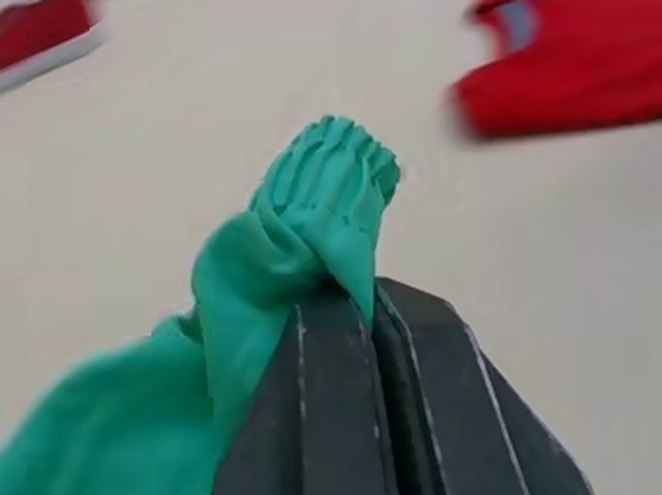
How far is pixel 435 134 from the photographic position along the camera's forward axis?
44.8 cm

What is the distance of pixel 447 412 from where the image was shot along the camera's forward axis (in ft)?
0.220

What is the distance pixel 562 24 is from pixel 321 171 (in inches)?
16.77

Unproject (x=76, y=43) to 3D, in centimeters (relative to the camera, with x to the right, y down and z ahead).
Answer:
(-25.7, -20.6, 75.2)

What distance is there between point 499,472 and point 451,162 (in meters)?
0.363

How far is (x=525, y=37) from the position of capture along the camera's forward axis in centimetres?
48.4

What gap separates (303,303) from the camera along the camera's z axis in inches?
3.32

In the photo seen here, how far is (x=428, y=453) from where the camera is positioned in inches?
2.52

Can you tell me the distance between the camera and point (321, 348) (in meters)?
0.074

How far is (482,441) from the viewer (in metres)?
0.065

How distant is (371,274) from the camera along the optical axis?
9.0 centimetres

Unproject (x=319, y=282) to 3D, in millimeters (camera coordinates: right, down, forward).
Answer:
(-1, 4, 89)

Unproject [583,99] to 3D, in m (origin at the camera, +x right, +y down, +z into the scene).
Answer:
(0.134, -0.079, 0.416)

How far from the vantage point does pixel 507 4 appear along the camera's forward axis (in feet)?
1.798
